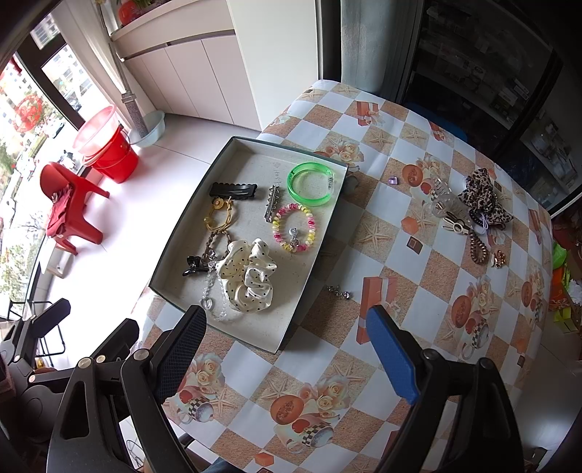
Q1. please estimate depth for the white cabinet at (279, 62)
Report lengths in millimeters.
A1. 461 millimeters.

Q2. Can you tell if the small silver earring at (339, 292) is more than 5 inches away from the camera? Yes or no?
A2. Yes.

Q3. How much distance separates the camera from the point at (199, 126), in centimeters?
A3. 119.5 centimeters.

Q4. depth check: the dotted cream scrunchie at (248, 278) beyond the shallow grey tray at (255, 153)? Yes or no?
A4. No.

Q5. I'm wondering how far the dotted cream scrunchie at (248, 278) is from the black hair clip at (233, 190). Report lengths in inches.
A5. 6.1 inches.

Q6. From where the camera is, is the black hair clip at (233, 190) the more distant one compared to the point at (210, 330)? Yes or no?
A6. Yes.

